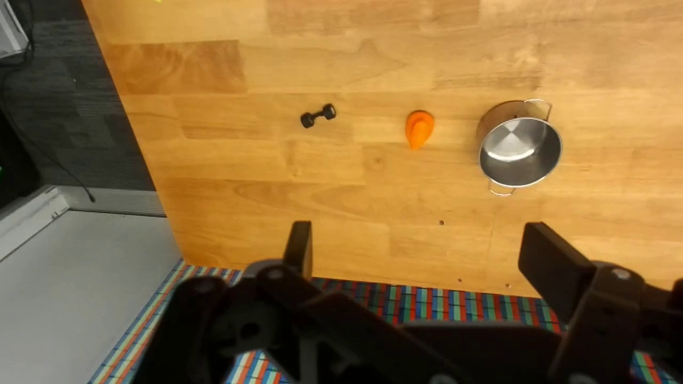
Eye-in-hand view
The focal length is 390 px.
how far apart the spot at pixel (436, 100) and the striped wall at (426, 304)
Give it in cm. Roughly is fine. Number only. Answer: 42
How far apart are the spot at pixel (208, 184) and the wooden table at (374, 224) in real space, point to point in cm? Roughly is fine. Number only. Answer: 31
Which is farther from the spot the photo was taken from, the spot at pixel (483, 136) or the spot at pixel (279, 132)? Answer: spot at pixel (279, 132)
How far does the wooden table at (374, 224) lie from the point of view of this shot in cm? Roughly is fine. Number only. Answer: 68
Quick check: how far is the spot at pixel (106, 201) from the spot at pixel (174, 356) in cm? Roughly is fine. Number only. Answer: 237
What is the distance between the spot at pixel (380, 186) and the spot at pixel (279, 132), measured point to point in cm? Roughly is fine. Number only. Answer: 18
